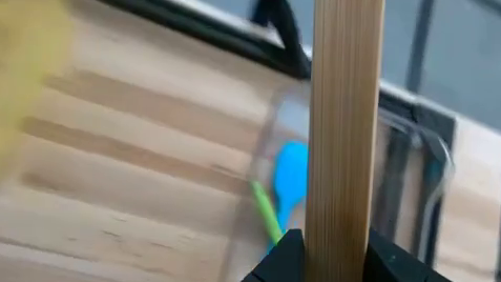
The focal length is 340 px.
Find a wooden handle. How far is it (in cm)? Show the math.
Pixel: (349, 13)
Edge pixels: (308, 181), (371, 184)
Size in pixels = √((371 - 308)² + (184 - 181)²) = 63 px
Actual size ≈ 1.6 cm
Depth = focal length · actual size / size in pixels = 340 · 1.6 / 63 = 8.6 cm
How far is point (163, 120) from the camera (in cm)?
33.1
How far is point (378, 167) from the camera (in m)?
0.405
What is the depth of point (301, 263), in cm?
8.3
